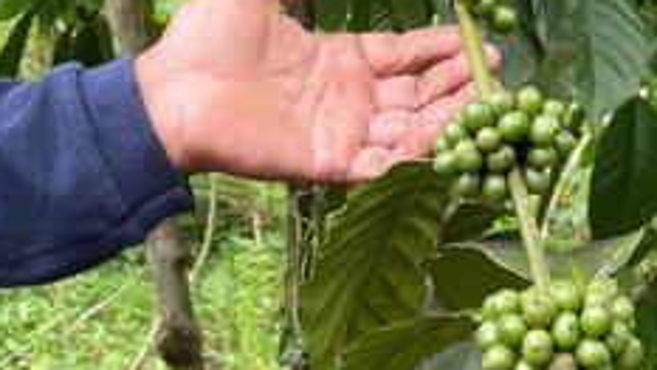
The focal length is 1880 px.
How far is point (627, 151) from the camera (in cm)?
131.0
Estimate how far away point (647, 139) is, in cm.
131.1
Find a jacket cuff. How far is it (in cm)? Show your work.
Location: (131, 145)
Endpoints: (97, 66), (164, 218)
Apparent size = √((164 − 97)² + (218 − 66)²) = 166 px
True size ≈ 9.4 cm
Depth = focal length × true size / apparent size = 1880 × 9.4 / 166 = 106.5 cm
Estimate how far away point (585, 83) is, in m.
1.026
